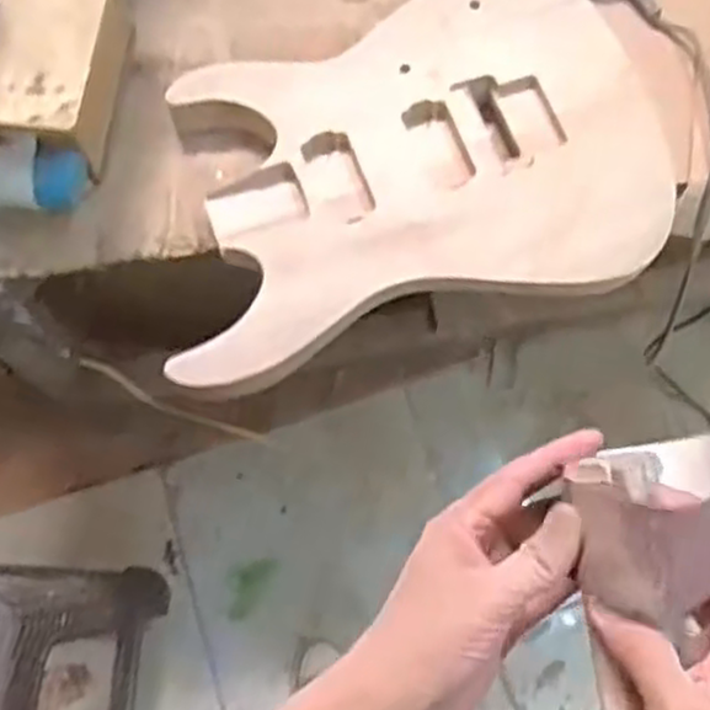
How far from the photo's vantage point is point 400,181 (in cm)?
71.9

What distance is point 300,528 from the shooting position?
136.0 centimetres

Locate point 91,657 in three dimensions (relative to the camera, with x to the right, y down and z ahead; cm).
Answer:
(-37.0, 42.7, 132.0)

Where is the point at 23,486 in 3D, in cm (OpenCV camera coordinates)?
(-48.8, 19.4, 137.9)

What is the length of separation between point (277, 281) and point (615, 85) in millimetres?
325

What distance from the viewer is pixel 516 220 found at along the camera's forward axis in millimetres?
707

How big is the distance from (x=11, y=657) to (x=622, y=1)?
85.0 centimetres

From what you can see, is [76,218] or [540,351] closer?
[76,218]

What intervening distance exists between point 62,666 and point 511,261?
3.093 feet

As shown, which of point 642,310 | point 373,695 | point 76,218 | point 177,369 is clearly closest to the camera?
point 373,695

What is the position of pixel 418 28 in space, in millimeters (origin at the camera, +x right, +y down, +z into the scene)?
(55, -276, 753)

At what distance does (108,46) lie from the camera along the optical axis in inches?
30.85

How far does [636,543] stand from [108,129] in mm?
581

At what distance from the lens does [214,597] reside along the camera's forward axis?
52.11 inches

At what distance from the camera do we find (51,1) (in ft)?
2.143

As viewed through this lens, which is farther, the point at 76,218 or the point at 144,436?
the point at 144,436

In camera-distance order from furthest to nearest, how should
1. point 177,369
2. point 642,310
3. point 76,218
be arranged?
point 642,310
point 76,218
point 177,369

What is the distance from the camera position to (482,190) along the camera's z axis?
2.342 feet

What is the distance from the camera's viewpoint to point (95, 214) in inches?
29.94

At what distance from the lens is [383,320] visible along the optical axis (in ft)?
4.080

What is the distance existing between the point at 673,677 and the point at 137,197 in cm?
56.2

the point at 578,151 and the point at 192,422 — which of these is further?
the point at 192,422

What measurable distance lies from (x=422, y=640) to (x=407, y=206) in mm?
387
